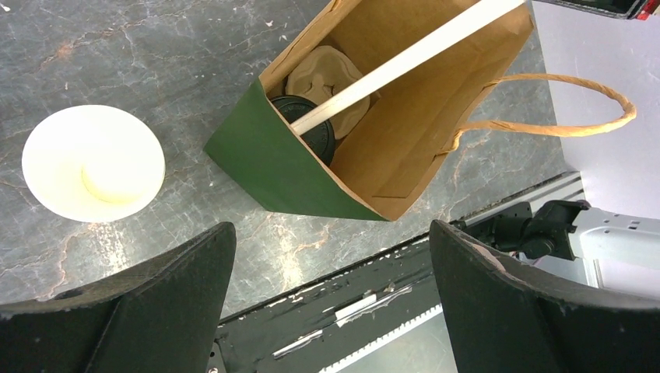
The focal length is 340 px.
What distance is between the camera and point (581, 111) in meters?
0.720

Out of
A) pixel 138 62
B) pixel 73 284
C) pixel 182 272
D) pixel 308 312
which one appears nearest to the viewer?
pixel 182 272

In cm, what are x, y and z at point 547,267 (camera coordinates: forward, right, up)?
(69.4, 44.2, -16.7)

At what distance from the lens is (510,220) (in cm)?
58.6

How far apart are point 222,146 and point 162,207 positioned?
0.123 m

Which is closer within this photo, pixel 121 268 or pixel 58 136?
pixel 58 136

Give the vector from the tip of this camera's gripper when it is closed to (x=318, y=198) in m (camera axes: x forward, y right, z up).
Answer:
(0.095, -0.010, 0.011)

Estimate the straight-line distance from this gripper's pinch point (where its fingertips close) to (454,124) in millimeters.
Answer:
147

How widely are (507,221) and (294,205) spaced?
441 mm

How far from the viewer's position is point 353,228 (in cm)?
49.2

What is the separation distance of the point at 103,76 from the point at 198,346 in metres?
0.369

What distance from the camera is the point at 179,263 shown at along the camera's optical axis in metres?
0.097

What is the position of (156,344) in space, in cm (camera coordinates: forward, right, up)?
(8.3, -4.4, -3.9)

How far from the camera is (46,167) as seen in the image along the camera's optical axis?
0.775 ft

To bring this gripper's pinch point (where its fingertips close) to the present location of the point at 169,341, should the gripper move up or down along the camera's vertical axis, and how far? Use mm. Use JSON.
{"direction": "down", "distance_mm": 23}

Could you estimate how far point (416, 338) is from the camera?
1.743 feet

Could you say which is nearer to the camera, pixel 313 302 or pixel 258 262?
pixel 258 262

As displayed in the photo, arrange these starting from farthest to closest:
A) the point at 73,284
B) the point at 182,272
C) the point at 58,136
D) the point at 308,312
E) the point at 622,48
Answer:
1. the point at 622,48
2. the point at 308,312
3. the point at 73,284
4. the point at 58,136
5. the point at 182,272

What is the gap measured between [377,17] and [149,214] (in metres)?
0.339

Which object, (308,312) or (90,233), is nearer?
(90,233)

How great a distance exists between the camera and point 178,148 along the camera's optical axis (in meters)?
0.391

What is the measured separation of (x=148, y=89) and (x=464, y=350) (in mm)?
406

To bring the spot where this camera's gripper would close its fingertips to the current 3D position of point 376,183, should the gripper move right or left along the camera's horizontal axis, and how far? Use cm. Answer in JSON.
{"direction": "right", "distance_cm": 3.4}

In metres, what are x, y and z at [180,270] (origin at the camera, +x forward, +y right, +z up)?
(0.096, -0.044, -0.024)

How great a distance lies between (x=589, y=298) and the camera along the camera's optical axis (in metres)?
0.065

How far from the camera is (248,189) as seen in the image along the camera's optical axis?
39.5 centimetres

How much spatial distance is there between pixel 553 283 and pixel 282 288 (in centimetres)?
39.5
